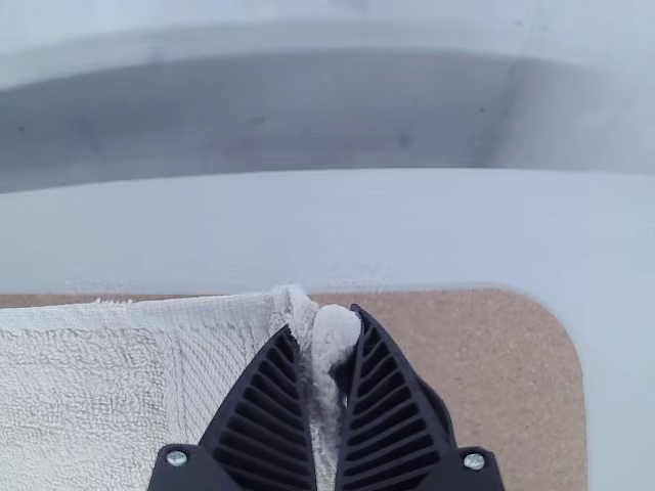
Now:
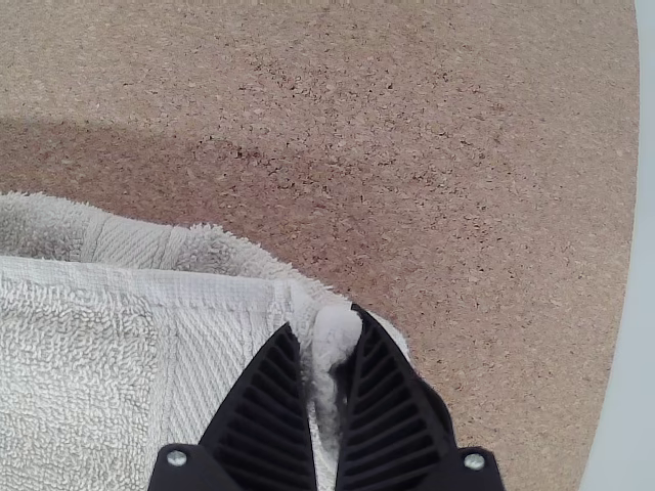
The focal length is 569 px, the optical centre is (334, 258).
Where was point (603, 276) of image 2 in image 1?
out of view
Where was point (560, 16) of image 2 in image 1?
[509, 429]
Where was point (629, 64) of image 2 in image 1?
[580, 436]
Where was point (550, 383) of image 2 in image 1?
out of view
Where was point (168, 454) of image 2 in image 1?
on the gripper
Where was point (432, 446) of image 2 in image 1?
on the gripper
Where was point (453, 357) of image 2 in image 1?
out of view
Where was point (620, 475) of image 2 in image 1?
out of view
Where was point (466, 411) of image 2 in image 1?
out of view
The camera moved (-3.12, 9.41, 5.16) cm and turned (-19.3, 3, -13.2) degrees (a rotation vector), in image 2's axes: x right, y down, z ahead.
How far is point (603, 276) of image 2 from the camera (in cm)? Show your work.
Match in image 1: out of view, so can't triangulate
Depth by eye ≈ 16.6 cm
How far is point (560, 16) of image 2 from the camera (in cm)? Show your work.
Match in image 1: (509, 429)
Lens distortion: too large to triangulate
Depth by eye ≈ 16.6 cm
